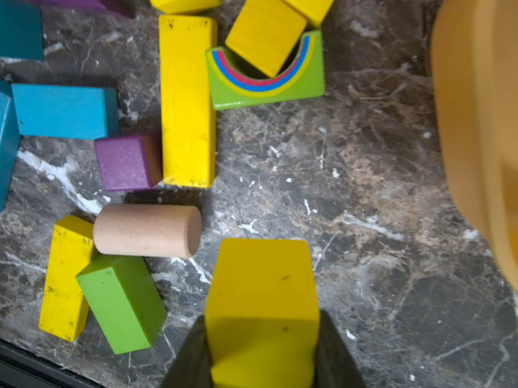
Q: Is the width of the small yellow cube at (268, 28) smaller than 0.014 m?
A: No.
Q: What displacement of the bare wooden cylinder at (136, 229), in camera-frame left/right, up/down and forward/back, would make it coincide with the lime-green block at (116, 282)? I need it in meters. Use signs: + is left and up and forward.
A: [+0.017, -0.034, +0.010]
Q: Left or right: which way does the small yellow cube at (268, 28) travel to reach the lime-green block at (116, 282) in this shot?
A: left
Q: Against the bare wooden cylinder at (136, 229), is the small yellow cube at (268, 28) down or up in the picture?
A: up
